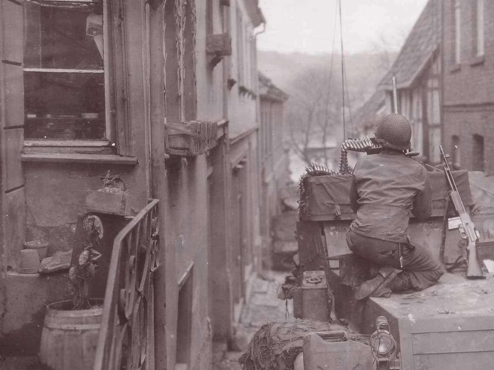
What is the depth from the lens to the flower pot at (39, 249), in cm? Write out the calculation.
Edges: (22, 245), (48, 245)
True size parallel to the image plane ≈ 18.7 cm
Size in the image = 48 - 22 = 26 px
Focal length ≈ 810 px
Distance from the camera = focal length * true size / size in the image = 810 * 18.7 / 26 = 582.6 cm
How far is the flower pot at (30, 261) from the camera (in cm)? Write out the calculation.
Edges: (29, 248), (29, 274)
True size parallel to the image plane ≈ 18.4 cm
Size in the image = 274 - 248 = 26 px
Distance from the camera = focal length * true size / size in the image = 810 * 18.4 / 26 = 573.2 cm
